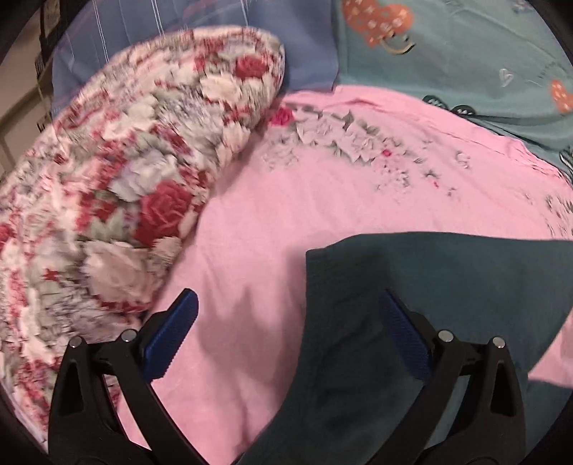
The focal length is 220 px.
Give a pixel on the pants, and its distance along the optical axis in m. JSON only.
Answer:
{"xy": [430, 286], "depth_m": 0.167}

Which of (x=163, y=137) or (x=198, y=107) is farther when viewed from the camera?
(x=198, y=107)

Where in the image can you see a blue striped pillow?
(203, 13)

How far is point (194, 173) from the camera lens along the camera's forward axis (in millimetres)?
223

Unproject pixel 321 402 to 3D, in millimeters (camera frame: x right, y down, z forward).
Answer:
(26, 131, 124)

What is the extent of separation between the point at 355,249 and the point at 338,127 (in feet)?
0.82

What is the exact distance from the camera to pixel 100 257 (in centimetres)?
13.3

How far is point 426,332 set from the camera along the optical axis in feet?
0.22

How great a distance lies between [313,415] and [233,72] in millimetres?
424

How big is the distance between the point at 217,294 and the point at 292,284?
0.232 ft

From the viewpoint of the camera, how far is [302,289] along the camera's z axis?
0.630 feet

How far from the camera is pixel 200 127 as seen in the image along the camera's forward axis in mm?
229

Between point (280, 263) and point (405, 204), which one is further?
point (405, 204)

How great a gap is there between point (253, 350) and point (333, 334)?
6.6 cm

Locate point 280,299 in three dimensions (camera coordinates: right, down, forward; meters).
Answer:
(-0.005, 0.064, 0.188)

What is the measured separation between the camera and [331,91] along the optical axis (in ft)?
1.29

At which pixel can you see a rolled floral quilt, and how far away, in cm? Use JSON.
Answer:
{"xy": [118, 186], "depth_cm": 15.8}

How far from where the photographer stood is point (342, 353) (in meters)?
0.15

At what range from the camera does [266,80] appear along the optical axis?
322 mm

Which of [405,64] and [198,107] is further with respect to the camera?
[405,64]
